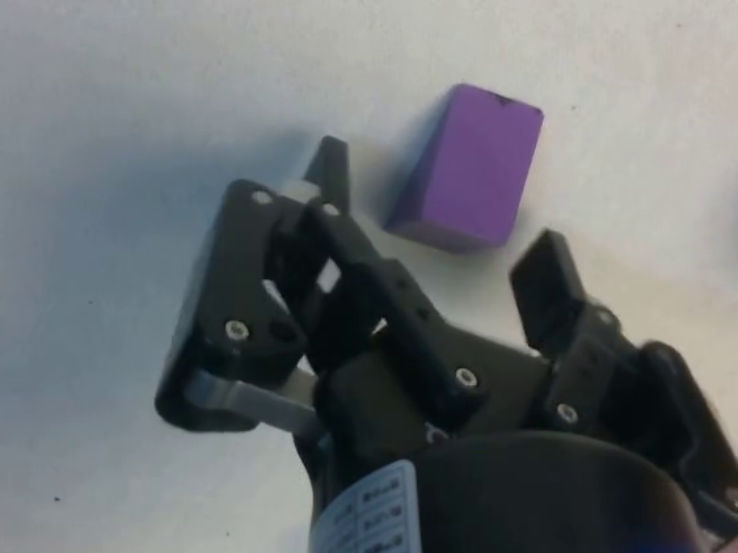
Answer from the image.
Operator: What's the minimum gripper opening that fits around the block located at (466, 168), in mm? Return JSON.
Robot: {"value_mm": 33}
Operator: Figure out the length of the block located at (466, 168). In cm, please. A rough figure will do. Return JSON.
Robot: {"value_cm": 5}
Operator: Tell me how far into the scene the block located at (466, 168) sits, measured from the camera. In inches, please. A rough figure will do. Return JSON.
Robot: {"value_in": 9}
